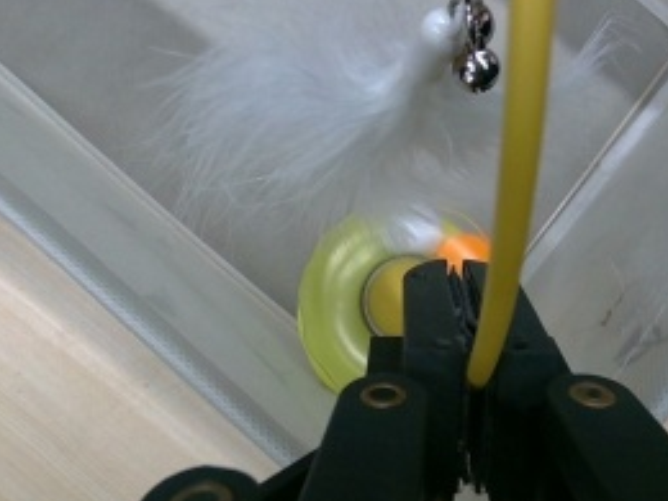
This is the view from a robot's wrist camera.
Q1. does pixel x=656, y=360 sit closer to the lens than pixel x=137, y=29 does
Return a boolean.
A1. True

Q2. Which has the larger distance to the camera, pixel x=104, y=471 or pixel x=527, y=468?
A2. Pixel x=104, y=471.

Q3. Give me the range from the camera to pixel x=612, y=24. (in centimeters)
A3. 30.9 cm.

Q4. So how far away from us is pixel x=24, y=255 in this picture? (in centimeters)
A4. 33.4 cm.

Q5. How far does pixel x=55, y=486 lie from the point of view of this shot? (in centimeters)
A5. 31.9 cm.

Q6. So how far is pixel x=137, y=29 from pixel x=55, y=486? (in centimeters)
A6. 25.8 cm.

